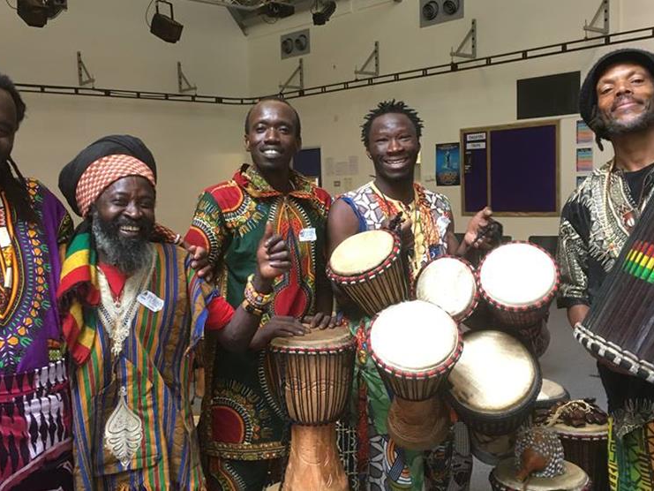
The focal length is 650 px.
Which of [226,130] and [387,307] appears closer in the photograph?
[387,307]

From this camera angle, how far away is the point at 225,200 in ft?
7.63

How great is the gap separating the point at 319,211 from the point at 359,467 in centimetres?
95

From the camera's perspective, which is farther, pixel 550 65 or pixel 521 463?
pixel 550 65

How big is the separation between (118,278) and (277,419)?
2.82 ft

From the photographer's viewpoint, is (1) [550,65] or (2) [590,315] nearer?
(2) [590,315]

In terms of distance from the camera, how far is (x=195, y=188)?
428 inches

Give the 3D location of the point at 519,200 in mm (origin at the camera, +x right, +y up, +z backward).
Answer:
(2461, 582, -8369)

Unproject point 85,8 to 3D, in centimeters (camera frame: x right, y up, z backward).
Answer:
(-356, 349, -942)

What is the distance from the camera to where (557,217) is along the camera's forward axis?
8107mm

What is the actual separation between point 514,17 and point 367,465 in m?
7.29

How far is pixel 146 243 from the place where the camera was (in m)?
1.86

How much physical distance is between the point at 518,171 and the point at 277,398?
6.79 metres

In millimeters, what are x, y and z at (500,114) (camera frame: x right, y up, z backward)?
(2248, 1697, -8456)

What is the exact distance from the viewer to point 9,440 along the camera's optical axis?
1.63 m

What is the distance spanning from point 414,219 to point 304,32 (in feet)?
29.4

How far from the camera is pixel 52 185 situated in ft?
29.8

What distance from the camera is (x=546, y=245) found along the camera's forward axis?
8.10 metres

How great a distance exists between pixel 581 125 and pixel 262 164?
250 inches

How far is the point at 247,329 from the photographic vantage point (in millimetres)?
1979

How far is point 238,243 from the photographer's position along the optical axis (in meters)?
2.29

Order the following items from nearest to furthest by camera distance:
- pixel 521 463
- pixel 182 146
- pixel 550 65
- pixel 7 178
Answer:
pixel 7 178, pixel 521 463, pixel 550 65, pixel 182 146

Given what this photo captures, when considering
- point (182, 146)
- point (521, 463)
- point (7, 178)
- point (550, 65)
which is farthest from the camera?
point (182, 146)
